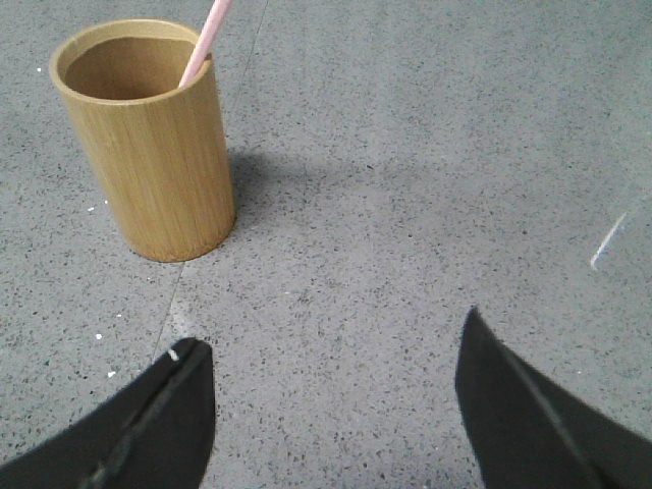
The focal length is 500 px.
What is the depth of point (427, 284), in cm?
33.6
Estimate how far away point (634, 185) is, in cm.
40.0
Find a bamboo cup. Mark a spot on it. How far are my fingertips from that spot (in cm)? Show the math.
Where the fingertips would meet: at (335, 370), depth ≈ 11.7 cm
Bamboo cup: at (152, 144), depth ≈ 26.2 cm
Ahead = object depth − fingertip depth = 26.2 − 11.7 = 14.5 cm
Right of the fingertips ≈ -9.2 cm
Down from the fingertips ≈ -7.8 cm
Distance = √(ahead² + right² + down²) = √(14.5² + (-9.2)² + (-7.8)²) = 18.9 cm
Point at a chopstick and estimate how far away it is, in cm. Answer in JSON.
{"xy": [204, 42], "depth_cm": 25.9}
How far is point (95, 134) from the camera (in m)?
0.258
